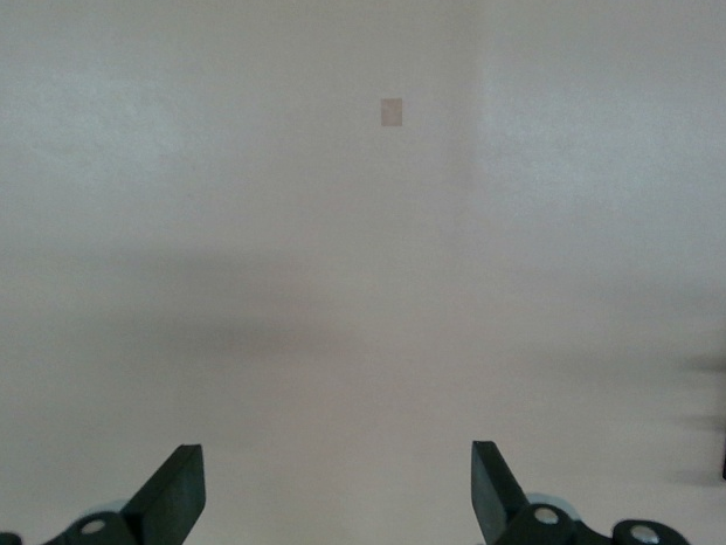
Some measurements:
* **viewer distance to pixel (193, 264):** 0.547m
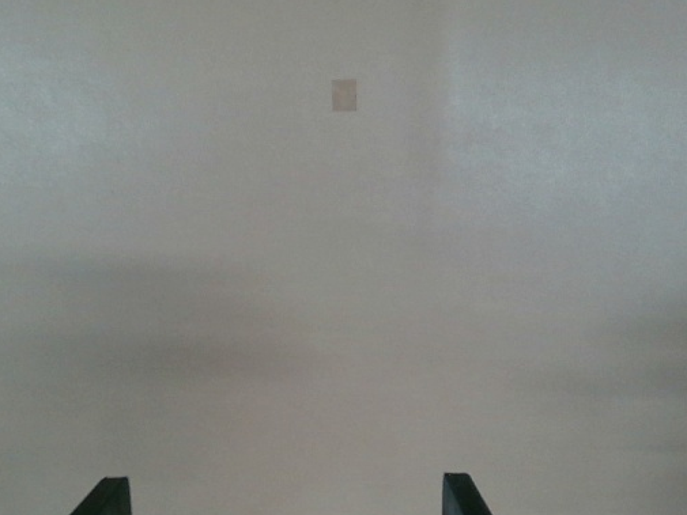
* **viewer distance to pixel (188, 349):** 0.552m
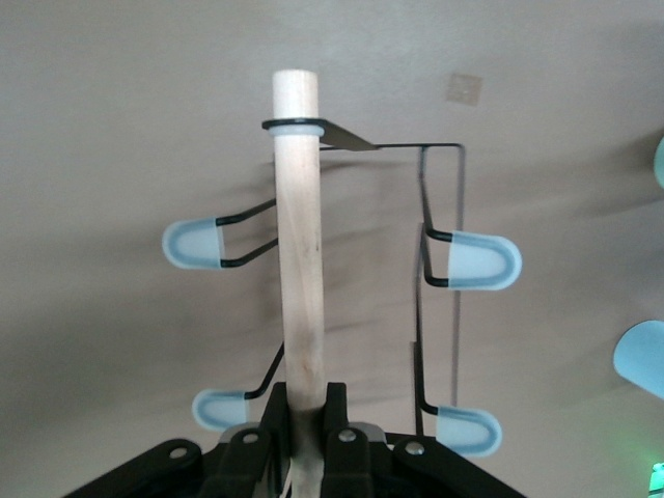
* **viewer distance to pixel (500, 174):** 0.376m
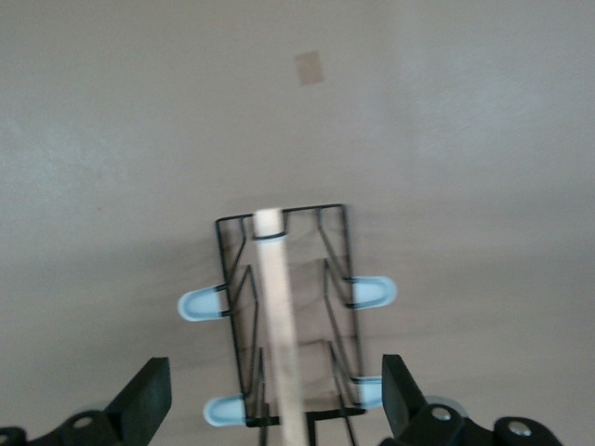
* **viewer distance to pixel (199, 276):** 0.375m
